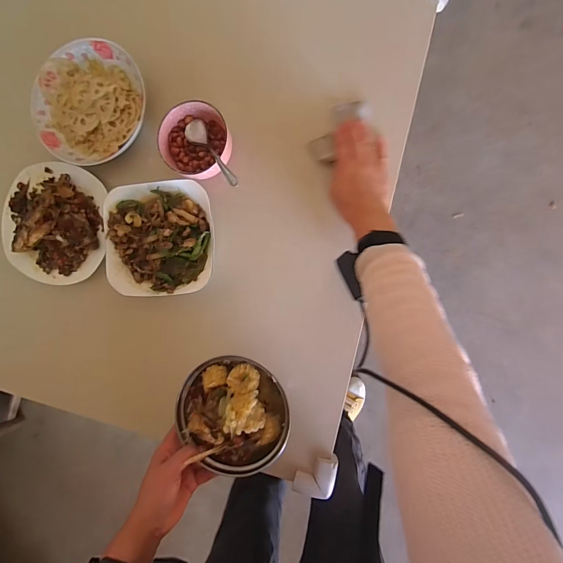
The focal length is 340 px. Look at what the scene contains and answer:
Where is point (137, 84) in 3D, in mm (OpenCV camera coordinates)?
(-232, -318, 550)

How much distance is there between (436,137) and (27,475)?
2070 mm

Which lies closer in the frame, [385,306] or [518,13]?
[385,306]

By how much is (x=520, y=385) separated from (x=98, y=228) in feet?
4.202

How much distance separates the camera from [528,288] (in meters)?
1.123

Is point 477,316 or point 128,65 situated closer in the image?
point 128,65

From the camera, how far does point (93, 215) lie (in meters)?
0.566

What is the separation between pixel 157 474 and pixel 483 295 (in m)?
1.074

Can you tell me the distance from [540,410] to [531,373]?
0.121m

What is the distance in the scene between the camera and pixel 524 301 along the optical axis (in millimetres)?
1130

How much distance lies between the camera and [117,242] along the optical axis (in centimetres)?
54.9

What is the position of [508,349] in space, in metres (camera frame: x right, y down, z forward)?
(0.741, 0.221, 1.116)

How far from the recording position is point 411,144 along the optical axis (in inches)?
45.08

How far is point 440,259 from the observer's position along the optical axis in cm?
111.6

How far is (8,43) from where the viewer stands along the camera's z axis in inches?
26.99

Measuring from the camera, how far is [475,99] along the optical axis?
1129 mm

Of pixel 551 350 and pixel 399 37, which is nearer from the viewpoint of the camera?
pixel 399 37

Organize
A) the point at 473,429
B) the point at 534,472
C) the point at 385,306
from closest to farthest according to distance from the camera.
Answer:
the point at 473,429
the point at 385,306
the point at 534,472

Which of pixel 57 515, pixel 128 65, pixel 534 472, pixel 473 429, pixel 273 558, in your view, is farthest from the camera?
pixel 57 515

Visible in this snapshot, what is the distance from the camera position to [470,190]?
45.07 inches

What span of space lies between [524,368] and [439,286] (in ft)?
1.248

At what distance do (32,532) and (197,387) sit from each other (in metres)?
1.737

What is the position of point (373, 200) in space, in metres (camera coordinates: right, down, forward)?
(0.122, -0.108, 0.456)
